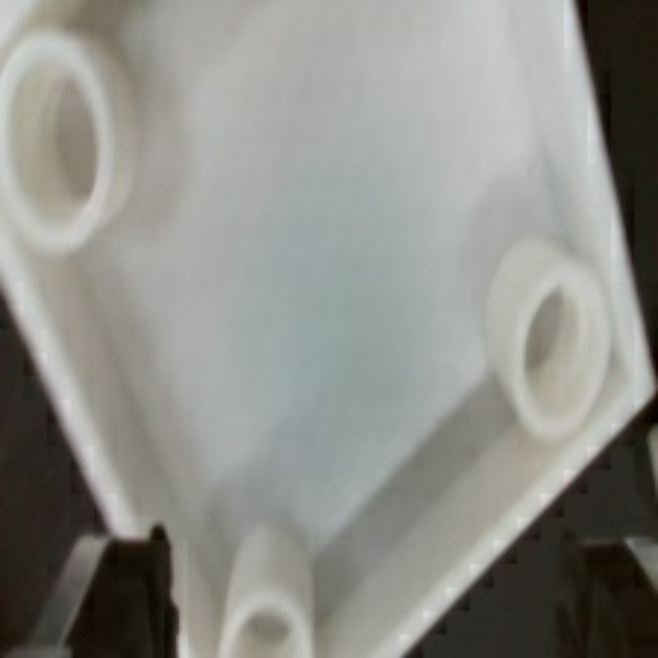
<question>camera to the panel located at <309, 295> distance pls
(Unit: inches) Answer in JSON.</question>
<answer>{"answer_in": 6.7}</answer>
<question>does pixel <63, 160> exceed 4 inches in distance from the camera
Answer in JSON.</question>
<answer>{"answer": true}</answer>
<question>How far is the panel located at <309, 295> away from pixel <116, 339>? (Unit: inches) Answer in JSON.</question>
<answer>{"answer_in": 2.7}</answer>
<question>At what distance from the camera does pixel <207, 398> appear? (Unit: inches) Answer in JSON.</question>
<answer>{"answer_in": 6.8}</answer>
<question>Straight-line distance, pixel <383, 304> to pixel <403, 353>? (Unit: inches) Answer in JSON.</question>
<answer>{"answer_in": 0.5}</answer>
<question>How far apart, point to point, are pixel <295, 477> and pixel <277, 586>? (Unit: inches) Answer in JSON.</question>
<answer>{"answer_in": 1.1}</answer>
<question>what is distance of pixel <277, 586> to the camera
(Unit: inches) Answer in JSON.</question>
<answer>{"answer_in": 6.2}</answer>
